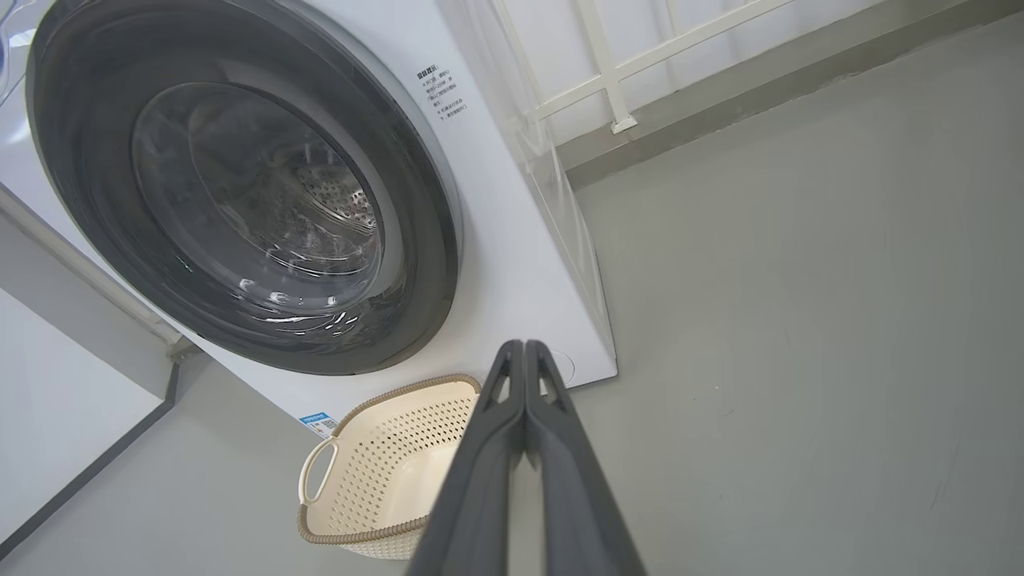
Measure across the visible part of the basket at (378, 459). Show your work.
Physical size ≈ 23.0 cm
Edges: (343, 547), (409, 385)
Size in pixels = √((409 − 343)² + (547 − 385)²) = 175 px
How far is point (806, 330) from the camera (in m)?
0.51
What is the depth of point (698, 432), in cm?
47.6
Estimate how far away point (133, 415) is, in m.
1.32
